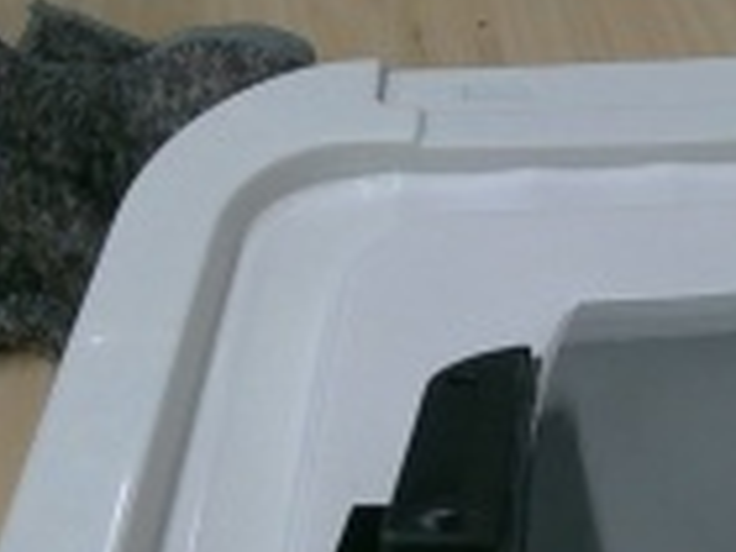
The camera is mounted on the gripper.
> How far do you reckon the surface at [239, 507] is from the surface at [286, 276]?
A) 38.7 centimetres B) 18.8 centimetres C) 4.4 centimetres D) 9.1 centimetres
C)
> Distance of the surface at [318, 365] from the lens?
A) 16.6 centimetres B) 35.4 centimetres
A)
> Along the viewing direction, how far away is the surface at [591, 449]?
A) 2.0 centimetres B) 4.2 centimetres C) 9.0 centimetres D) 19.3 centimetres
C)
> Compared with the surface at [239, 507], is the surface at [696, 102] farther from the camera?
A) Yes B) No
A)
